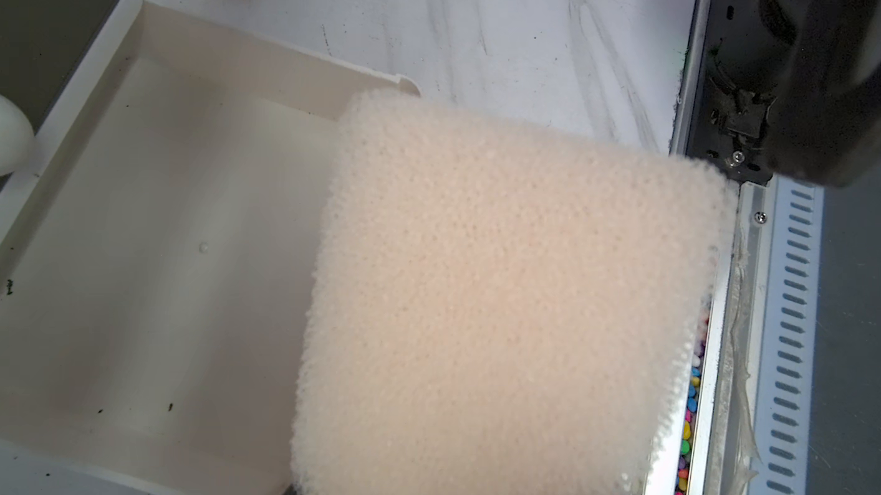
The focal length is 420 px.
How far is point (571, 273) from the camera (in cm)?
7.0
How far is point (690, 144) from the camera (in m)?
0.361
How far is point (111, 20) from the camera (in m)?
0.192
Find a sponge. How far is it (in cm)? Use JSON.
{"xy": [504, 309], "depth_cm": 7.1}
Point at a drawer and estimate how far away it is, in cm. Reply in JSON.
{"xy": [257, 47], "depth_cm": 21.9}
